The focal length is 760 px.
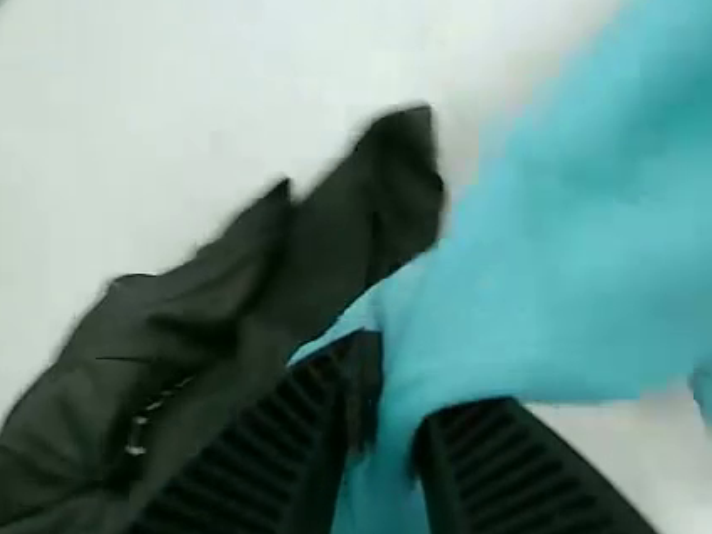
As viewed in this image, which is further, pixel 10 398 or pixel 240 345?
pixel 10 398

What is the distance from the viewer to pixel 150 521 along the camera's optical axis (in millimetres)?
90

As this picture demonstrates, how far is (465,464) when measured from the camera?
9.8 centimetres

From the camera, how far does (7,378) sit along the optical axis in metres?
0.51

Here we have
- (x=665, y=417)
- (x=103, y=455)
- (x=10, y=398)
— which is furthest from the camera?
(x=10, y=398)

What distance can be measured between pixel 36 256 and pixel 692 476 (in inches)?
15.52

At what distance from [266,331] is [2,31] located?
0.30 meters

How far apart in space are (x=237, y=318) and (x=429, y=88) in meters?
0.14

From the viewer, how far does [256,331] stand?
35.1 centimetres

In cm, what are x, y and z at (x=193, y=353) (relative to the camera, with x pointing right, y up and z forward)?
(-7.5, -4.0, 36.2)

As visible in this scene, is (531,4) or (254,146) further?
(254,146)

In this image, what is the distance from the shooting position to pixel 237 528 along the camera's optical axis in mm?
89

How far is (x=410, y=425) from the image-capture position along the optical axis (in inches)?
4.57

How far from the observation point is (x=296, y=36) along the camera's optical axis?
1.238 feet

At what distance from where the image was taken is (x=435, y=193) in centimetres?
33.0

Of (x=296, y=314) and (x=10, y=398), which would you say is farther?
(x=10, y=398)

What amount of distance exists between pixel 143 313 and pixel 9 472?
98 millimetres

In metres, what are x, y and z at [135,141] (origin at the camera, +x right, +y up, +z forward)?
(-0.124, 0.071, 0.440)

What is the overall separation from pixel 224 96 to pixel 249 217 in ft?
0.29

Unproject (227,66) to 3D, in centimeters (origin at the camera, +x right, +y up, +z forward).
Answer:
(-6.7, 10.5, 40.2)

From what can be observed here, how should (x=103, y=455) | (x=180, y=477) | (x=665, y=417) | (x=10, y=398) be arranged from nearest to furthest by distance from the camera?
(x=180, y=477) < (x=665, y=417) < (x=103, y=455) < (x=10, y=398)

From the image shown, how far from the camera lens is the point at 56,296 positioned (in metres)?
0.48

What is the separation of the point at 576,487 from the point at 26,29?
49.0cm
